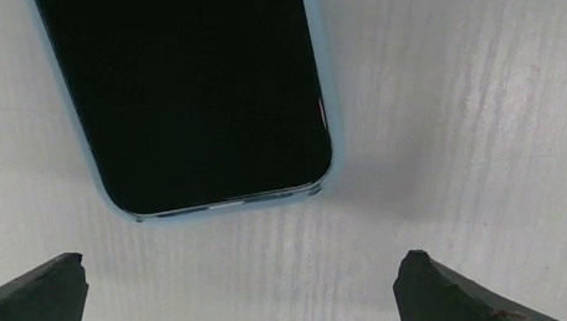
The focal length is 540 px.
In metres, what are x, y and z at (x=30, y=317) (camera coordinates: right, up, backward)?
(-0.053, -0.033, -0.106)

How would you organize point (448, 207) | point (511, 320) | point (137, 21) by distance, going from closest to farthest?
point (511, 320)
point (137, 21)
point (448, 207)

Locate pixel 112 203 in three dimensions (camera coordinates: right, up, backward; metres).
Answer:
(-0.053, -0.013, -0.163)

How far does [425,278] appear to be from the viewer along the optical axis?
0.127 m

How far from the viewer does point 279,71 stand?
5.74 inches

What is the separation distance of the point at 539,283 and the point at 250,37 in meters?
0.118

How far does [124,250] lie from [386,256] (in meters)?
0.088

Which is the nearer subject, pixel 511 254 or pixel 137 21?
pixel 137 21

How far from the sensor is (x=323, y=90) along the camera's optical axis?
151 millimetres

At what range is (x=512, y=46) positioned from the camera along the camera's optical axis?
15.0cm

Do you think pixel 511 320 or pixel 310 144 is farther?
pixel 310 144

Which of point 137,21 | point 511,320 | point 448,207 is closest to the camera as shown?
point 511,320

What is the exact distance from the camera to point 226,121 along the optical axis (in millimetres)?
151

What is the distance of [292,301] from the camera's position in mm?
182

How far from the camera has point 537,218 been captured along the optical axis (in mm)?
165

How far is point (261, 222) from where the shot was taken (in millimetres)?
172

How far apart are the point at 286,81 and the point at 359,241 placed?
0.193 feet

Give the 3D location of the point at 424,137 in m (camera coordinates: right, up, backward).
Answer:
(0.041, 0.006, -0.160)

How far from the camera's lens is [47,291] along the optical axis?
116 mm

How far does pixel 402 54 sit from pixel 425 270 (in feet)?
0.199

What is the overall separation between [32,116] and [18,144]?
0.039 ft

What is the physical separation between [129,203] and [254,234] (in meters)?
0.041

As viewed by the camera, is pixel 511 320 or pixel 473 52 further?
pixel 473 52
